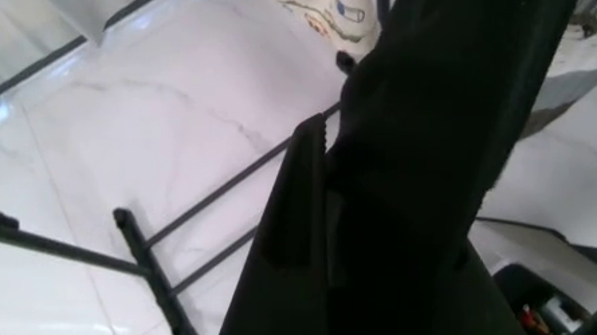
Estimate how far from the lens the spot at x=181, y=69 is. 1.30 metres
What's the distance to the spot at x=176, y=284 from the camera position? 1.08 metres
please estimate depth for the spot at x=90, y=48 1.37 metres
does the spot at x=35, y=212 sit closer to the lens than the spot at x=570, y=264 does
Answer yes or no. no
What is the distance between the camera and the spot at x=216, y=79? 1.27 metres
dist the spot at x=216, y=79 to the spot at x=570, y=264? 0.98 metres
